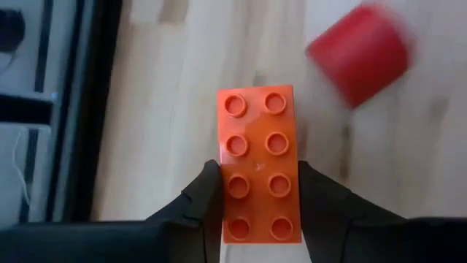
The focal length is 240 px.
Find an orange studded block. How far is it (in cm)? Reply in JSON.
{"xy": [255, 109], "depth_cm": 9.7}
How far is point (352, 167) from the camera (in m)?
0.105
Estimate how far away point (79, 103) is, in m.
0.133
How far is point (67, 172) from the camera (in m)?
0.133
